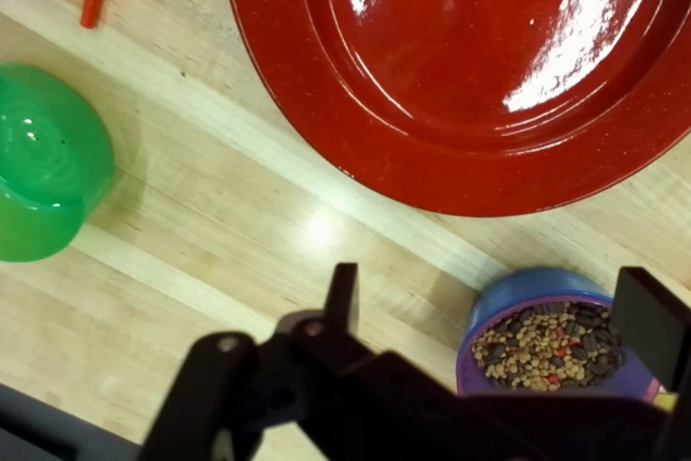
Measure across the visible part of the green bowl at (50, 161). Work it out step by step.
True size ≈ 10.5 cm
Edges: (53, 75), (53, 254)
Apparent size = 254 - 75 = 179 px
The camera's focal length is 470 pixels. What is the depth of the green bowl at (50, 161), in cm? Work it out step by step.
Depth = focal length * true size / apparent size = 470 * 10.5 / 179 = 27.6 cm
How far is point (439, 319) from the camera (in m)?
0.337
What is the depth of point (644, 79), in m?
0.243
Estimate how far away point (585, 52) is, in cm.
24.8
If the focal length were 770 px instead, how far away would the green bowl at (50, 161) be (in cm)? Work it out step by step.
Depth = focal length * true size / apparent size = 770 * 10.5 / 179 = 45.2 cm
